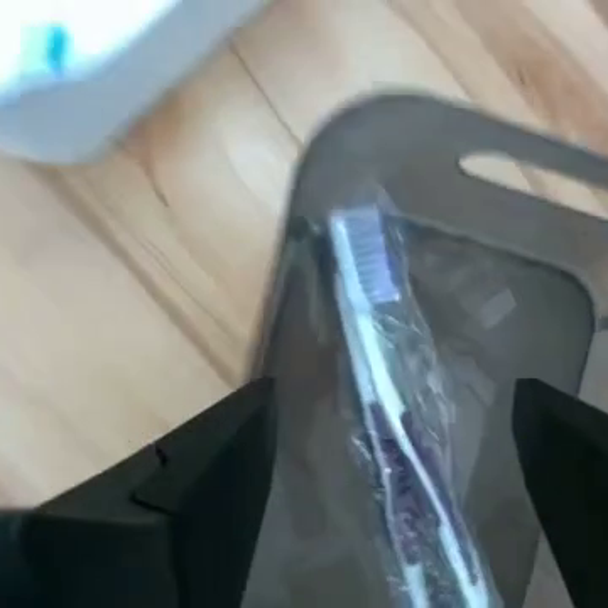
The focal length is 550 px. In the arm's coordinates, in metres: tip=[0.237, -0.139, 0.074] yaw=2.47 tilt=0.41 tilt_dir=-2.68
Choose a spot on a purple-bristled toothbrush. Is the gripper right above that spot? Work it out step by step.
Purple-bristled toothbrush: pixel (433, 546)
Going straight down, the gripper lands at: (333, 362)
Offset right in the image ≈ 0.035 m
Offset up in the image ≈ -0.064 m
Image right, in the arm's axes = (cos(yaw), sin(yaw)) = (cos(2.47), sin(2.47)) = (-0.783, 0.622)
Image up, in the arm's axes = (-sin(yaw), cos(yaw)) = (-0.622, -0.783)
Move = offset right × image right + offset up × image up = 0.035 × (-0.783, 0.622) + (-0.064) × (-0.622, -0.783) = (0.012, 0.072) m
Goal = tip + move = (0.237, -0.139) + (0.012, 0.072) = (0.249, -0.067) m
Distance to move = √(0.012² + 0.072²) = 0.073 m
Lined up (within 0.02 m)? 0.073 ≥ 0.02, so no
